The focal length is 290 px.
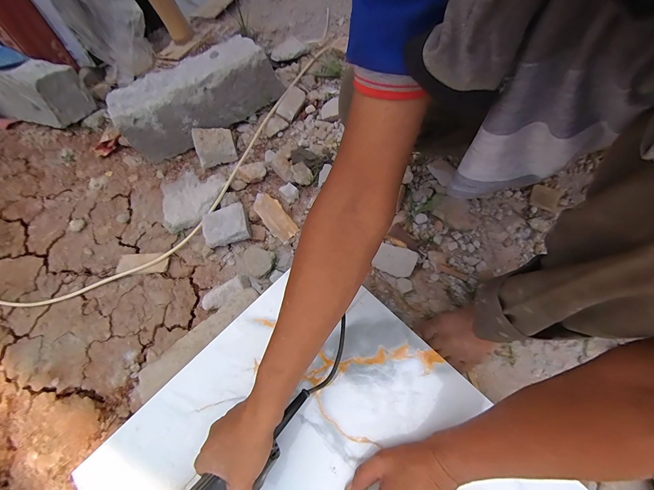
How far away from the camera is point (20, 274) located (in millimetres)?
667

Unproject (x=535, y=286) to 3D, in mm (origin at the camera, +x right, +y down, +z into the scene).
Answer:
(195, 39, 268)

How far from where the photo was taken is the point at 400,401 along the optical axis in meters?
0.406

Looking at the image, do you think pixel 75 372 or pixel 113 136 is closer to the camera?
pixel 75 372

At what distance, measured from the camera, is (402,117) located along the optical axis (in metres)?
0.241

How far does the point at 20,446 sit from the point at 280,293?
0.554 m

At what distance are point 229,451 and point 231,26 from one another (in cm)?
125.4

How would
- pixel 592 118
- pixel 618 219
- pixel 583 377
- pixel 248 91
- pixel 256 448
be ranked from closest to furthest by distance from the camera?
pixel 618 219 < pixel 592 118 < pixel 583 377 < pixel 256 448 < pixel 248 91

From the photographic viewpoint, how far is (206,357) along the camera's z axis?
0.460 meters

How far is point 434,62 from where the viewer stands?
18.6cm

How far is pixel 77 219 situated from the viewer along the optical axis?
729 millimetres

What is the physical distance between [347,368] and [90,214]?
30.17 inches

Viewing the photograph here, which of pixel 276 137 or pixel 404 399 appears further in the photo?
pixel 276 137

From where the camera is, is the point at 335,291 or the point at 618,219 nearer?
the point at 618,219

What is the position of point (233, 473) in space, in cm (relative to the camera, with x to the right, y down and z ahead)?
(-9.9, 24.4, 30.5)

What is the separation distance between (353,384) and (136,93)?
2.765ft

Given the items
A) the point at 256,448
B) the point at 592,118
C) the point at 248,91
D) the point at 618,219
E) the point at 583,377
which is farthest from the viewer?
the point at 248,91

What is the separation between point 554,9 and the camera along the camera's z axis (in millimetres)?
162

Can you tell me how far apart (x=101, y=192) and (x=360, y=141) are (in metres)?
0.828

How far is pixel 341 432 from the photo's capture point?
0.402 meters

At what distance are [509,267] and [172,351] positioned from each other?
64.0 cm

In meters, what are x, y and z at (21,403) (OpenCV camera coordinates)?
(-0.585, 0.304, 0.547)

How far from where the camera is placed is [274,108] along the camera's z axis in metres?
0.811
